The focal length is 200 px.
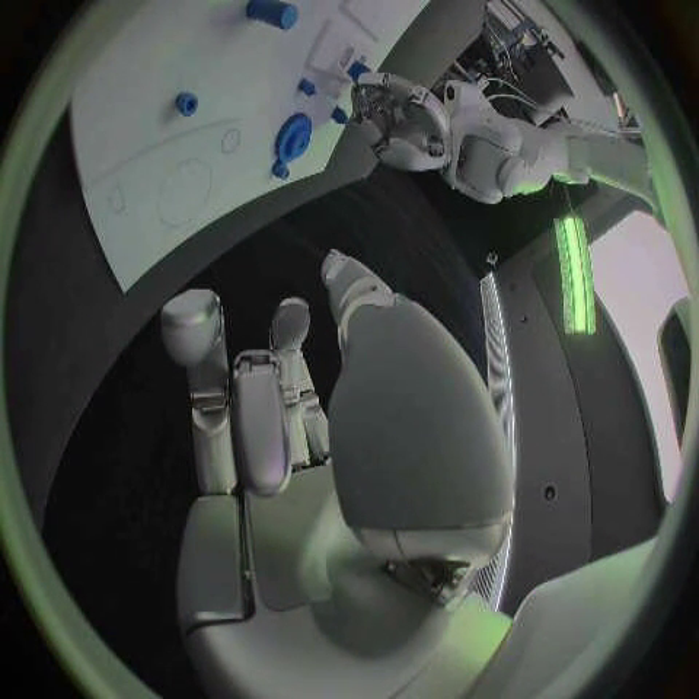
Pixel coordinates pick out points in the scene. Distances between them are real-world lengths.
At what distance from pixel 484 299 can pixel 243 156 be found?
2759mm

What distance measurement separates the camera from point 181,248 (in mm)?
184

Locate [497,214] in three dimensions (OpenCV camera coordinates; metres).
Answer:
(1.955, -1.367, 1.823)

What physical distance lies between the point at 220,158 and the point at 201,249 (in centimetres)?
12.0

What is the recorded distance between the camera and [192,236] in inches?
7.54

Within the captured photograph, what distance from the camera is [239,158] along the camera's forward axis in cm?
16.4

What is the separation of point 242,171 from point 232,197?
32 mm

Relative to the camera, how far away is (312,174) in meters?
0.331

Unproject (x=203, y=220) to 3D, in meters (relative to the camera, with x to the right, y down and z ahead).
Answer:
(-0.169, -0.123, 0.182)

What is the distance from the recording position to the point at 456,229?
220.0 cm

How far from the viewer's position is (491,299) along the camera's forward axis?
2009 mm

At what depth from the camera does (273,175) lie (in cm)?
24.0

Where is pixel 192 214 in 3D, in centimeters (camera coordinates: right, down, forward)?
(-16.7, -11.9, 16.1)

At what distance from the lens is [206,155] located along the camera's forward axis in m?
0.124

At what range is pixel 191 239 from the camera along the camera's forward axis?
19.3 cm
